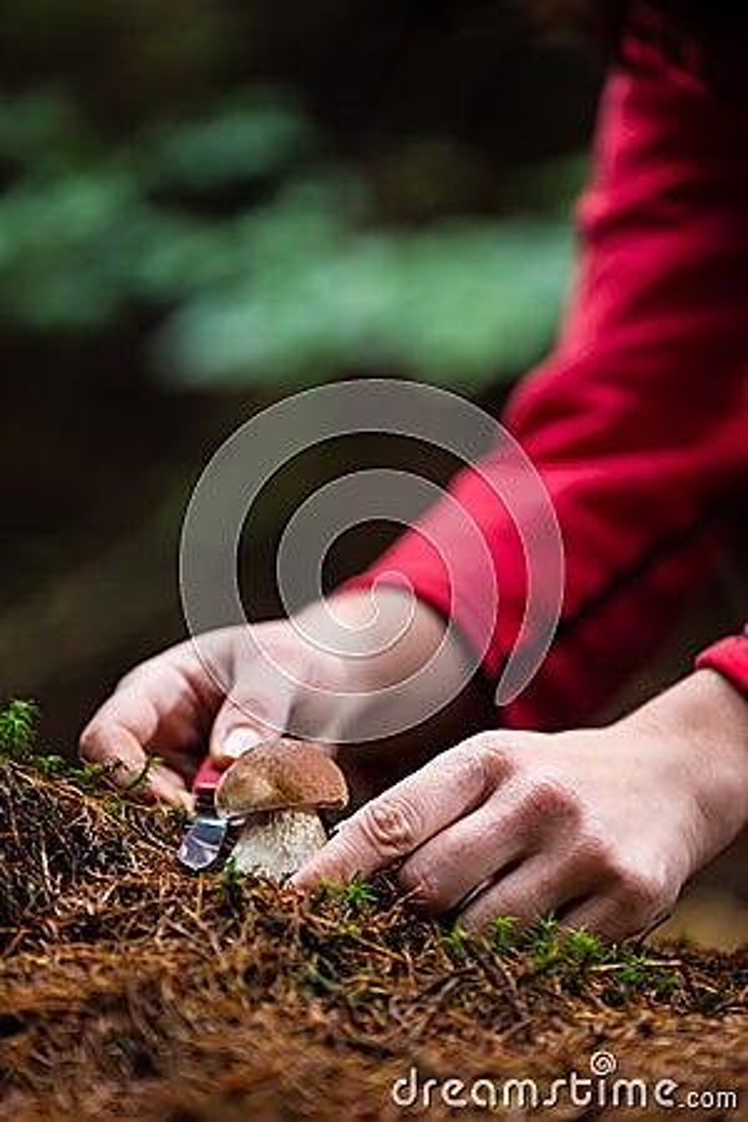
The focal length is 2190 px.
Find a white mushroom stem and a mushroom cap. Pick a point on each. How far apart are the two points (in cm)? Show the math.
White mushroom stem: at (278, 841), depth ≈ 79.8 cm
Mushroom cap: at (280, 779), depth ≈ 79.8 cm
Gap in the image plane ≈ 2.3 cm
Depth gap = 79.8 − 79.8 = 0.0 cm
Total distance = √(gap in the image plane² + depth gap²) = √(2.3² + 0.0²) = 2.3 cm
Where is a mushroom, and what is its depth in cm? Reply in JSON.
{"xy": [280, 804], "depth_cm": 79.4}
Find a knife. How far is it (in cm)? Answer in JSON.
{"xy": [203, 821], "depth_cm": 81.6}
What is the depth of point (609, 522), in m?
1.059
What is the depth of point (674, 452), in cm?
110.5
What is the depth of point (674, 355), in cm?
111.6
